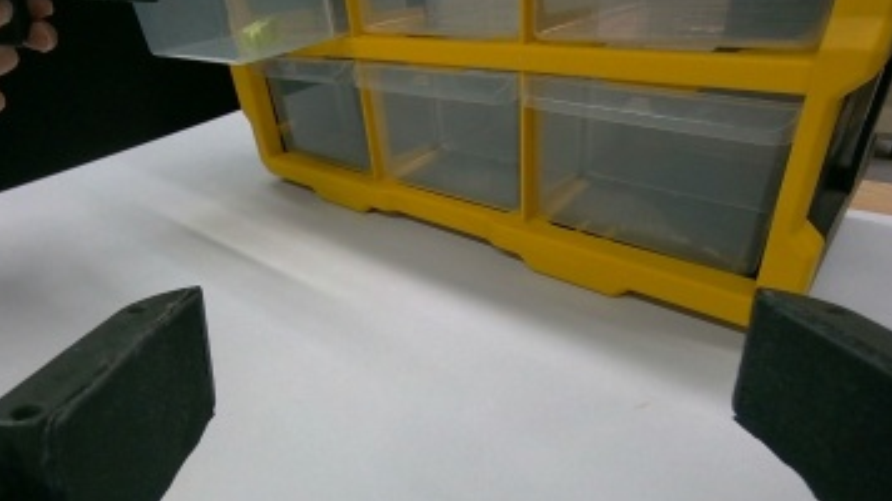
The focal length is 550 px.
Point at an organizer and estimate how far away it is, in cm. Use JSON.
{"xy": [612, 118], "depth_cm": 23.7}
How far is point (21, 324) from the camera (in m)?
0.33
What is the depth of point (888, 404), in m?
0.07
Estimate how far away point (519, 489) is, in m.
0.19
